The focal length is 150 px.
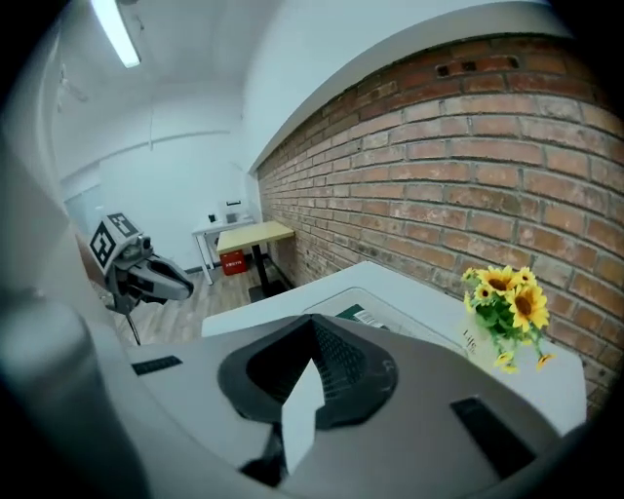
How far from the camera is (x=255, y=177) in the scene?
6.803 feet

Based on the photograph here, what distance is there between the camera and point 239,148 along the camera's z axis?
73.50 inches

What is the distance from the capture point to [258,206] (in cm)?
222.4

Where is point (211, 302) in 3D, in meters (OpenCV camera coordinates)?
(-1.180, 0.641, 1.427)

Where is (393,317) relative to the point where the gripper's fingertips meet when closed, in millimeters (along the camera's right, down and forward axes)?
(195, 115, 201)

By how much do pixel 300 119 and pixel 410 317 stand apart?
38.09 inches

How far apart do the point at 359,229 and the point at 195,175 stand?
2386 millimetres

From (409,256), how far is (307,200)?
690mm

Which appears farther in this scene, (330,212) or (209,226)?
(209,226)

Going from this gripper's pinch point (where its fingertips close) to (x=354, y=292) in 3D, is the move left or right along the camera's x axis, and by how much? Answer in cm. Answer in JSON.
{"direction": "right", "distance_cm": 12.2}

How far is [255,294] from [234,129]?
239.6 cm

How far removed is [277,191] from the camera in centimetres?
139.4

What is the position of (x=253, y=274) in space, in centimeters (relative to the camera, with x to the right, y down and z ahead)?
(-87.8, 39.8, 200.2)

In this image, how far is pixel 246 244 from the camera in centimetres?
103.0

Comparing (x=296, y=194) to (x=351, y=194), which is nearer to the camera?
(x=351, y=194)

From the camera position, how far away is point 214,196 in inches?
75.06

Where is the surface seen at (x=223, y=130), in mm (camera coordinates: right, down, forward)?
(-1351, -1737, 1653)

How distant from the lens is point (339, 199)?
0.664m

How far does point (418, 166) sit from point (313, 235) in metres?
0.705

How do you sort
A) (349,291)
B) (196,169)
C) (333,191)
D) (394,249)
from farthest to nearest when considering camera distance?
(196,169), (333,191), (394,249), (349,291)

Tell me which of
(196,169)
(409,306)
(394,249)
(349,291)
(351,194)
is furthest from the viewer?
(196,169)

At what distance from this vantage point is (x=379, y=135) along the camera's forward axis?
406 millimetres

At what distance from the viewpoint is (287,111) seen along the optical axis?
1.996ft

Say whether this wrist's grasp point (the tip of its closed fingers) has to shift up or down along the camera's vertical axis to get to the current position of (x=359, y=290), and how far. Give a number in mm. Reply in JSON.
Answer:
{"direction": "down", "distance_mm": 78}

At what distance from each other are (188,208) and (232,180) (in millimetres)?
776

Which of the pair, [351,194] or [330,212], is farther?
[330,212]

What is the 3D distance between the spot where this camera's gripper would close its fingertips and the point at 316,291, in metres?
0.329
